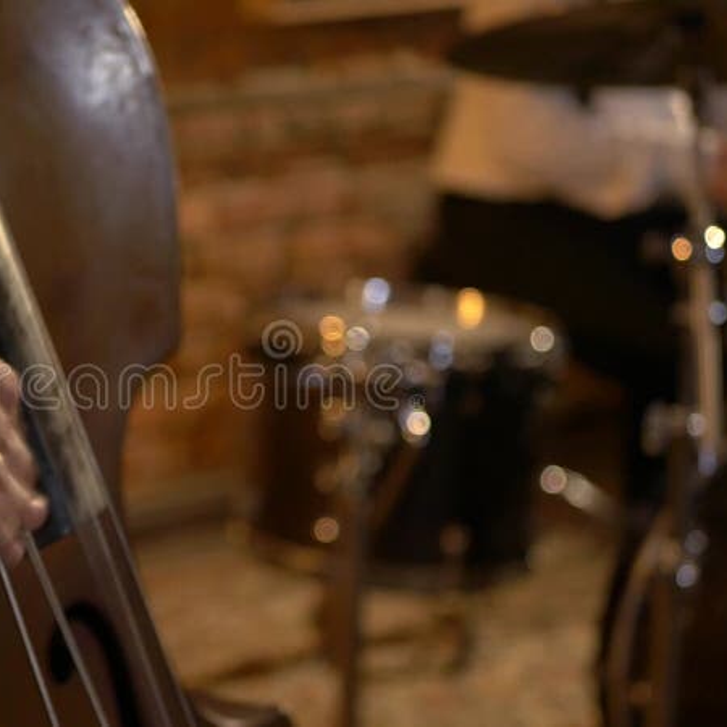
distance camera to the black drum shell at column 435, row 488 (cm)	339
